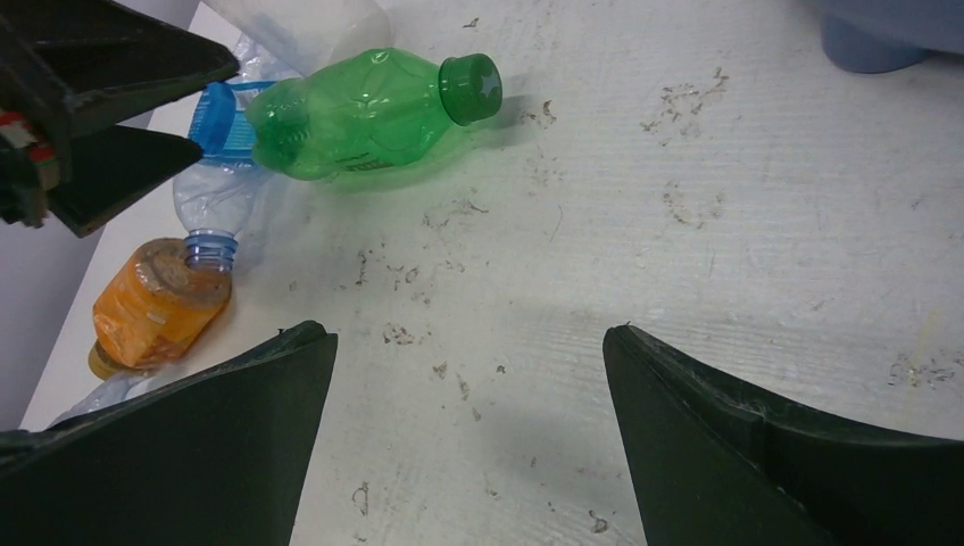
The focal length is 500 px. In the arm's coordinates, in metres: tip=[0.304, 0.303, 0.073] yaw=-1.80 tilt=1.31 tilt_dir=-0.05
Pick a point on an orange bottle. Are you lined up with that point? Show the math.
Orange bottle: at (154, 307)
Going straight down, the gripper lands at: (560, 368)
Offset right in the image ≈ -0.254 m
Offset up in the image ≈ 0.057 m
Image right, in the arm's axes = (cos(yaw), sin(yaw)) = (cos(-1.80), sin(-1.80)) = (-0.227, -0.974)
Image up, in the arm's axes = (-sin(yaw), cos(yaw)) = (0.974, -0.227)
Move = offset right × image right + offset up × image up = -0.254 × (-0.227, -0.974) + 0.057 × (0.974, -0.227) = (0.113, 0.234) m
Goal = tip + move = (0.304, 0.303) + (0.113, 0.234) = (0.417, 0.537) m
Length of the move = √(0.113² + 0.234²) = 0.260 m
Lined up (within 0.02 m)? 0.260 ≥ 0.02, so no
